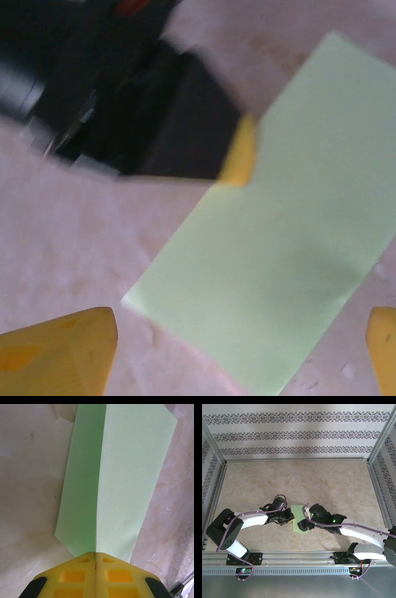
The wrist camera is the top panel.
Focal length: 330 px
> Is the paper seen at (323, 231) rightward of where the gripper currently is? Return JSON.
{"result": true}
> How far ahead, along the approach direction, is the paper seen at (323, 231) from the gripper fingers in meters? Return JSON.
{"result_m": 0.091}
